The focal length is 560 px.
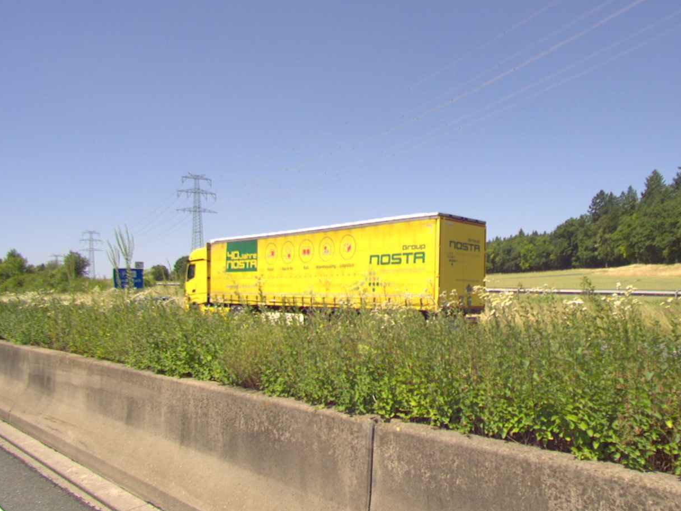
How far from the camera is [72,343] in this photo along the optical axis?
653 centimetres

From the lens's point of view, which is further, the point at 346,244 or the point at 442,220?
the point at 346,244

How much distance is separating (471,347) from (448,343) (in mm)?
374

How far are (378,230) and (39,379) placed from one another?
13.1 metres

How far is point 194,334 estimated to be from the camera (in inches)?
181

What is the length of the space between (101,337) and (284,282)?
16.5 meters

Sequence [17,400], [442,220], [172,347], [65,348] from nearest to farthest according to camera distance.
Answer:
[172,347] < [17,400] < [65,348] < [442,220]

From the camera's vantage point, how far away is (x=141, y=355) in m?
5.08

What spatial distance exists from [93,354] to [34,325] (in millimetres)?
2906

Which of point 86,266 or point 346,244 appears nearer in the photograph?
point 346,244

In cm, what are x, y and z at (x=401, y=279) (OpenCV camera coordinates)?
(197, 73, 1784)

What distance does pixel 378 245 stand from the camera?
61.4 feet

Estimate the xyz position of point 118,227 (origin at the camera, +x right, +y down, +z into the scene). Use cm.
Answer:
(-298, -36, 807)

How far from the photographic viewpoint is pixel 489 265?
15.4 m

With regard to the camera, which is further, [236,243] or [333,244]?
[236,243]

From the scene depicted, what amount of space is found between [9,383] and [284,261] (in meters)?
15.3

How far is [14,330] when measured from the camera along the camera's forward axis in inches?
309

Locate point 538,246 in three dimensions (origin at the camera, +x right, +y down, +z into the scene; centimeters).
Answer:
(619, -29, 1696)

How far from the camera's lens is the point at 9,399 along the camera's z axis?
23.8ft

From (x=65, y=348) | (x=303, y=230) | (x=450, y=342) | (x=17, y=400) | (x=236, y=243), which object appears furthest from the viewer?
(x=236, y=243)

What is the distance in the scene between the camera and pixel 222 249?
26324mm

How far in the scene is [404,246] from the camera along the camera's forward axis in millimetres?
17818

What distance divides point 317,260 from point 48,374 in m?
14.9
